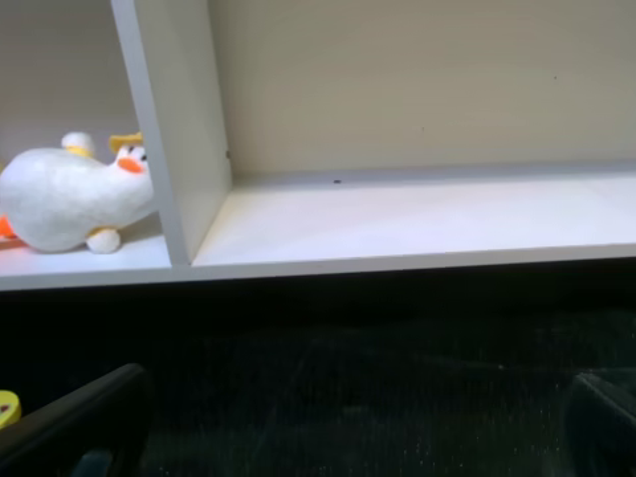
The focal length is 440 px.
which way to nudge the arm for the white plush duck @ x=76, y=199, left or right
It's left for the white plush duck @ x=76, y=199.
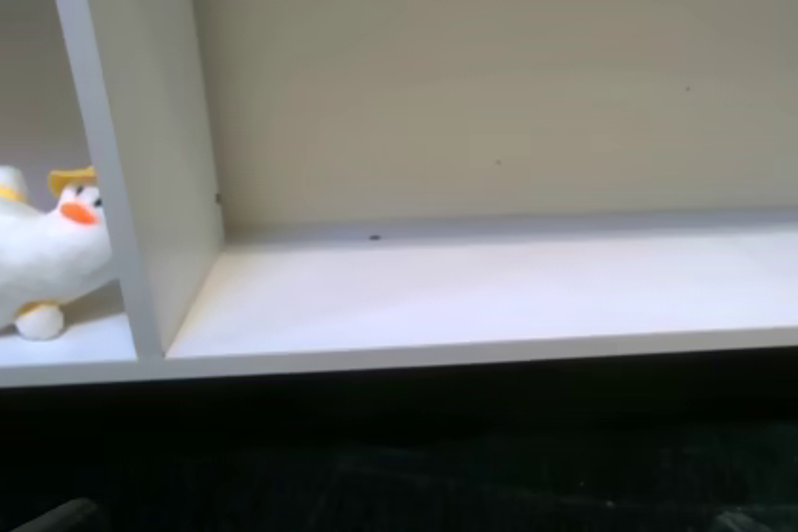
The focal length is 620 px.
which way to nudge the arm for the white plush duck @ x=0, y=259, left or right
It's left for the white plush duck @ x=0, y=259.
